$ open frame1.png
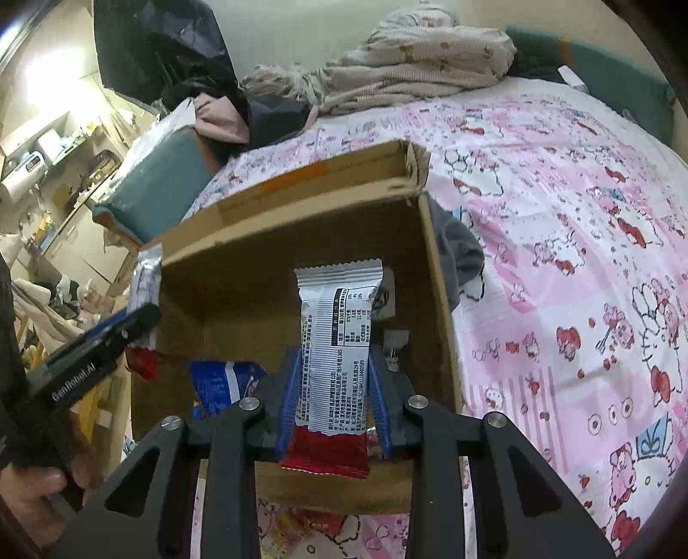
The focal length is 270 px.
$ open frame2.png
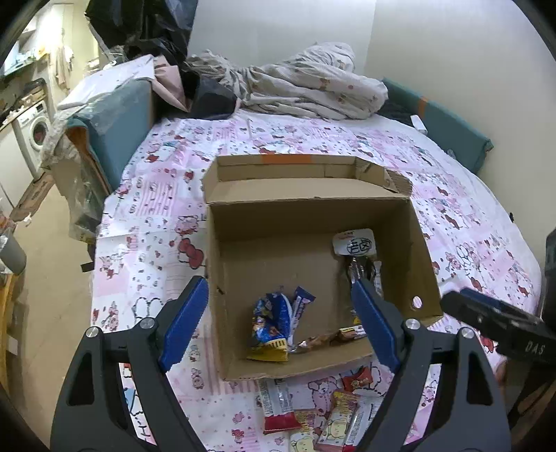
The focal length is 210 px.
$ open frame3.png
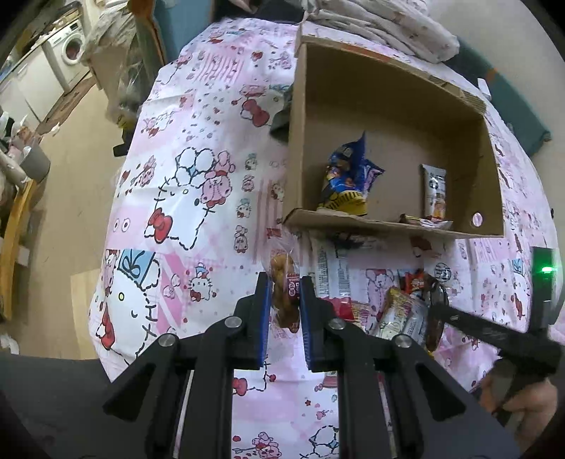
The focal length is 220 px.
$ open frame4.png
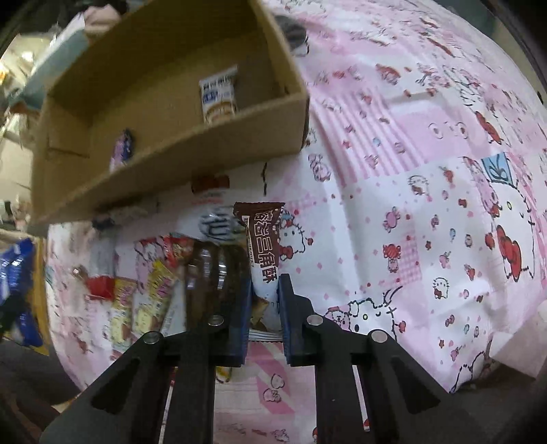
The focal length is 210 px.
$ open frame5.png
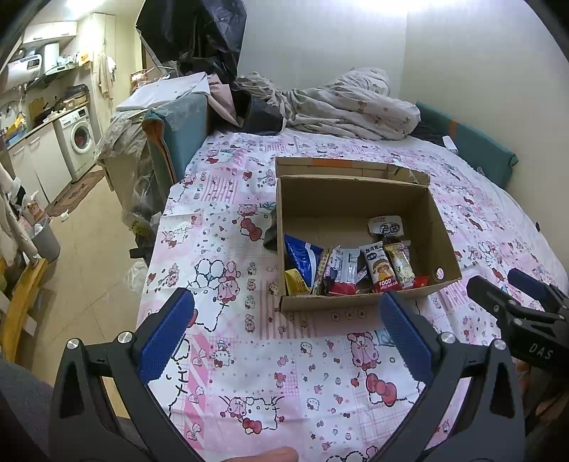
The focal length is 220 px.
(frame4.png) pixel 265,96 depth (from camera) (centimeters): 16.7
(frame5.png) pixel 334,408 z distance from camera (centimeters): 19.9
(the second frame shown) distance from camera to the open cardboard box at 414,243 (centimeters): 26.9
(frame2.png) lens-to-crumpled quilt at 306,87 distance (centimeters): 83.3
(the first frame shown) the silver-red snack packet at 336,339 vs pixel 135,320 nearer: silver-red snack packet at 336,339
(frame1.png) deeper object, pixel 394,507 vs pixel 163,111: pixel 163,111
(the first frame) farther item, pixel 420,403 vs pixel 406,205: pixel 406,205
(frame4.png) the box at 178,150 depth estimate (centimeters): 10.2
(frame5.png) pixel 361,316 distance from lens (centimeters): 31.3
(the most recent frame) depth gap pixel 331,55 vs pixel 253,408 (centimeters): 106.9
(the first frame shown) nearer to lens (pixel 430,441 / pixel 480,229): pixel 430,441
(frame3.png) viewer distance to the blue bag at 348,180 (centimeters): 20.9
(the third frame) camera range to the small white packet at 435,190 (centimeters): 25.4
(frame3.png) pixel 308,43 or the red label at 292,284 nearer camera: red label at 292,284
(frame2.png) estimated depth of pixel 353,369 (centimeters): 23.7
